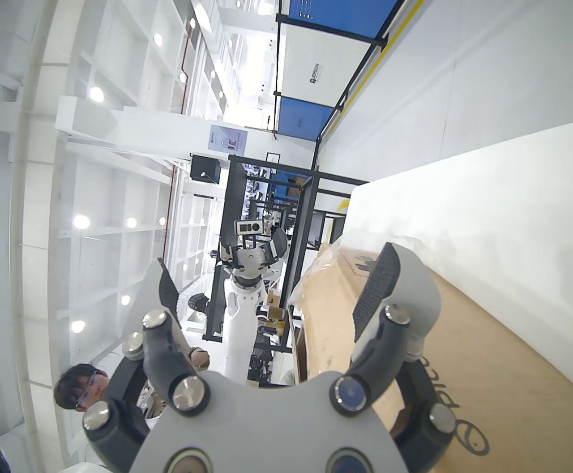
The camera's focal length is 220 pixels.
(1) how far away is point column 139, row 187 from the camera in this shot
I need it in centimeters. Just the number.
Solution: 451
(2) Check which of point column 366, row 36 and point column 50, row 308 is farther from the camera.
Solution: point column 50, row 308
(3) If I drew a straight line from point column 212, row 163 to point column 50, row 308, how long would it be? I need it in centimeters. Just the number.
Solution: 295
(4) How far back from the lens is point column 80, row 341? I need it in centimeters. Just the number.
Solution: 350
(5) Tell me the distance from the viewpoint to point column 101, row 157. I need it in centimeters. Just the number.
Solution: 340
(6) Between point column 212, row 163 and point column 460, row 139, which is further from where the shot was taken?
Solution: point column 212, row 163
